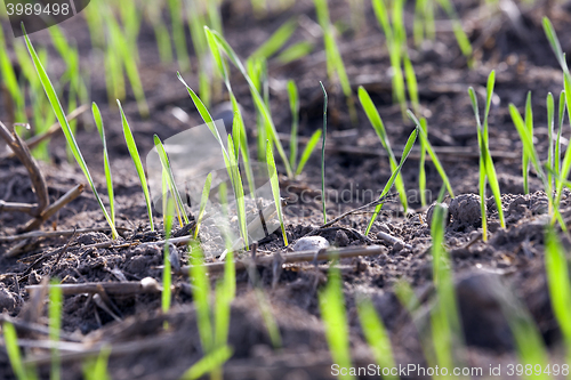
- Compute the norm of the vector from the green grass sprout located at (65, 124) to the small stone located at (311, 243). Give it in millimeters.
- 127 mm
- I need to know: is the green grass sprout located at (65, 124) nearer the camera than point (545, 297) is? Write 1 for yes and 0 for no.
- 0
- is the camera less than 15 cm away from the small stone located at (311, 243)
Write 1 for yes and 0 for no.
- 0
